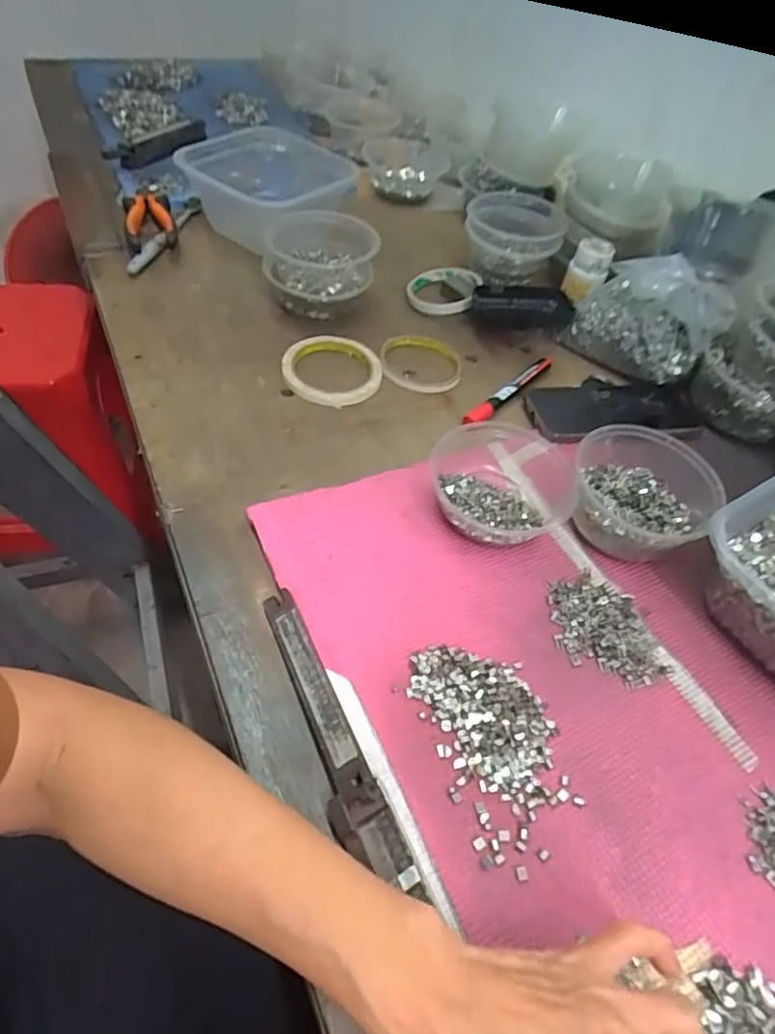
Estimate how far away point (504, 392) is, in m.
0.597
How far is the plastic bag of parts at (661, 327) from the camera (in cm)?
61.8
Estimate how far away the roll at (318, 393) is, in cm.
59.9
